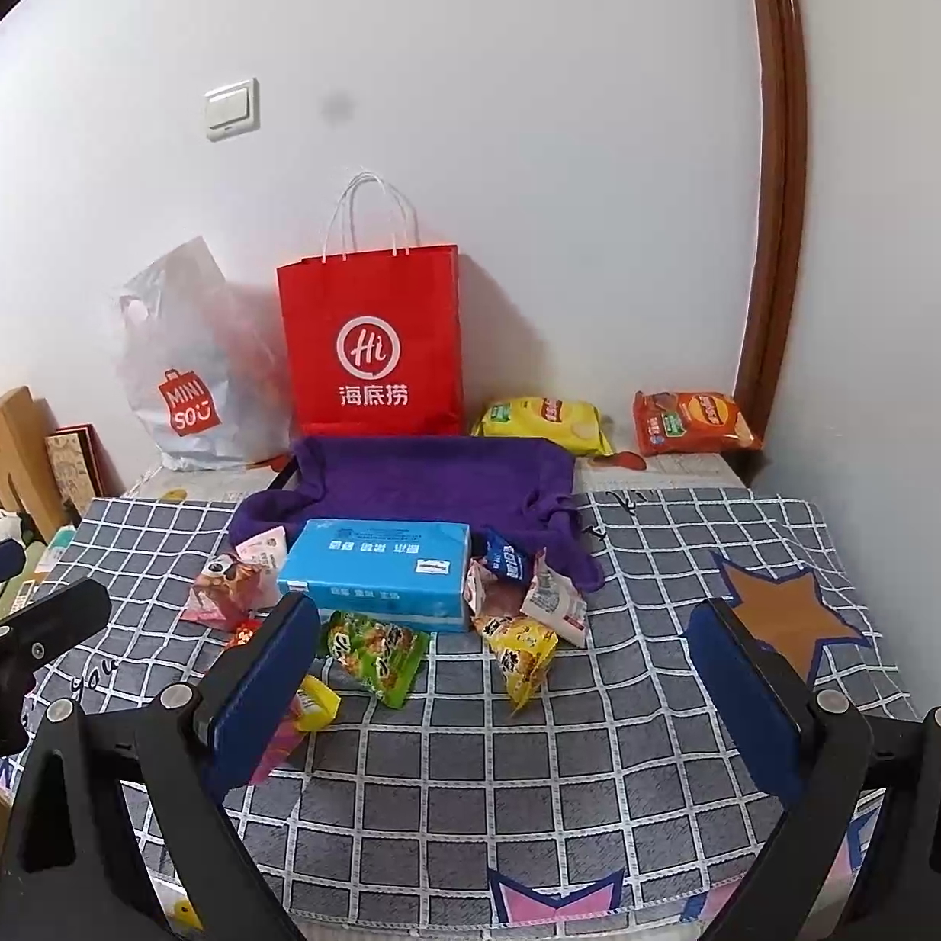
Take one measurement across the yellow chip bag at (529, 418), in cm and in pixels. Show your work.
True size ≈ 16.4 cm
Opposite edges: (486, 409), (602, 433)
Size in the image = √((602 − 486)² + (433 − 409)²) = 118 px
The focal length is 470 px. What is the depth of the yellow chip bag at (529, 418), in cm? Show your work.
Distance from the camera = focal length × true size ÷ size in the image = 470 × 16.4 ÷ 118 = 65.3 cm
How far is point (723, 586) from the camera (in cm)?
40.9
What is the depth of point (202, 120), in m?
0.439
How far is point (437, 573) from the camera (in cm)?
35.7
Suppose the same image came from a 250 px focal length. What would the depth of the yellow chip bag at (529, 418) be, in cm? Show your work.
Distance from the camera = focal length × true size ÷ size in the image = 250 × 16.4 ÷ 118 = 34.7 cm
